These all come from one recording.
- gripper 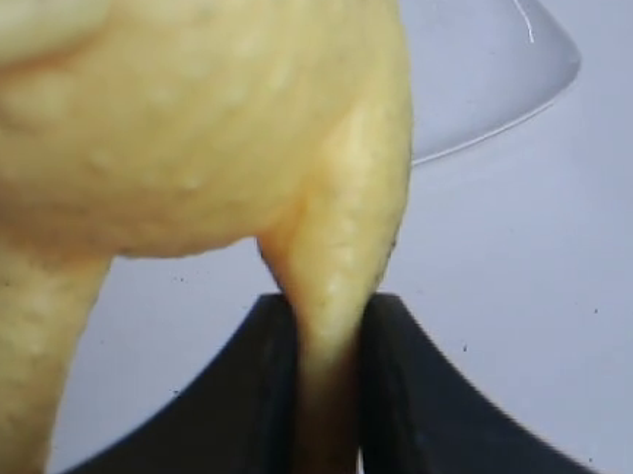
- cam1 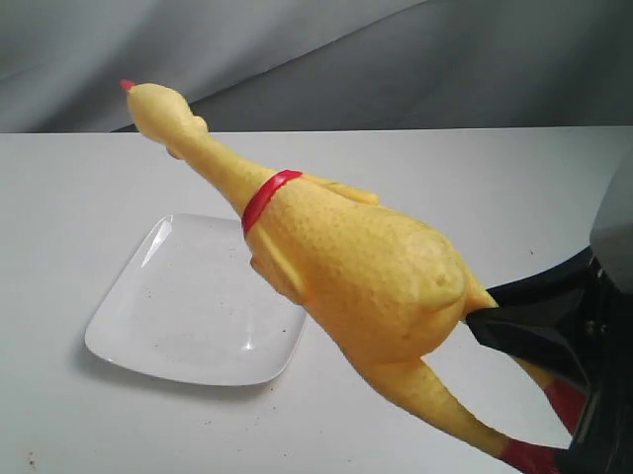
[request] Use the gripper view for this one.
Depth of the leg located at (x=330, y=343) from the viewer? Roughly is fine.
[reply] 11 centimetres
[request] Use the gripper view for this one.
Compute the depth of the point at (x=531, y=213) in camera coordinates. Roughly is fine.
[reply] 41 centimetres
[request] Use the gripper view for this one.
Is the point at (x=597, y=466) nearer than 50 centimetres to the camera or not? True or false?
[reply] True
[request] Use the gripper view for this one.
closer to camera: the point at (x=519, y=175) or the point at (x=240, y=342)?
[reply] The point at (x=240, y=342)
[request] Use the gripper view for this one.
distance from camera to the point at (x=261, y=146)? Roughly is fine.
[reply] 9 centimetres
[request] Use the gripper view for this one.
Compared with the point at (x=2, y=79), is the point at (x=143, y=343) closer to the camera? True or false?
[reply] False
